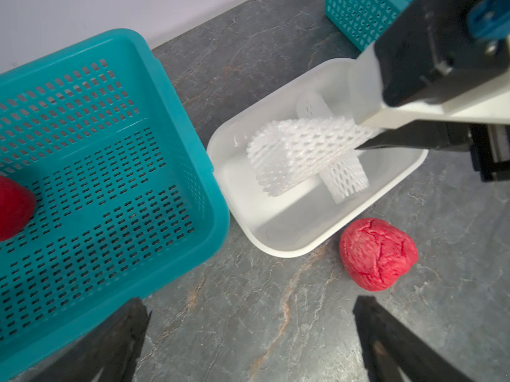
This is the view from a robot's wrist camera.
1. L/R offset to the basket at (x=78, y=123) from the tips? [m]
0.224 metres left.
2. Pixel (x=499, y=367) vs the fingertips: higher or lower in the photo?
Lower.
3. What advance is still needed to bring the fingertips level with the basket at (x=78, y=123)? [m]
About 0.231 metres.
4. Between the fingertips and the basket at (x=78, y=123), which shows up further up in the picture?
The basket at (x=78, y=123).
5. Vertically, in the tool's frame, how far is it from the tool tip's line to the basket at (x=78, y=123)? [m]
0.030 metres up.
